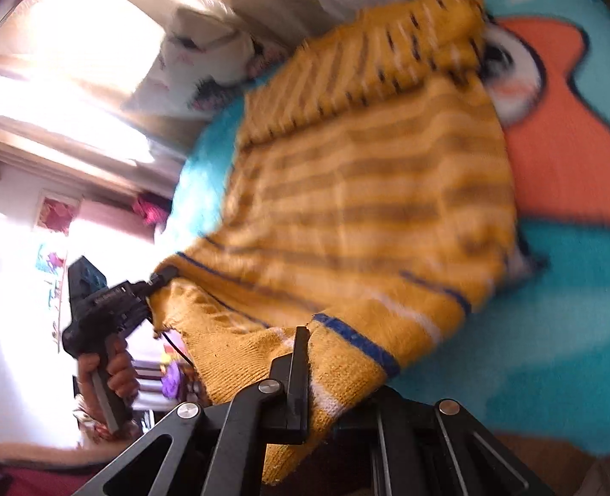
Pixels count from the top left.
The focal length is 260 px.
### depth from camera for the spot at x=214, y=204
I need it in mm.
456mm.

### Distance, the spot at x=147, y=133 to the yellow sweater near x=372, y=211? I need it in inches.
29in.

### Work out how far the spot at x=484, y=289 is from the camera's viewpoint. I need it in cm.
11cm.

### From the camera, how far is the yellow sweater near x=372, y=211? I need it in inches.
8in.

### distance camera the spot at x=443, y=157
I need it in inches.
6in.

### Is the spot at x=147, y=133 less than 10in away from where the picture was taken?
No.

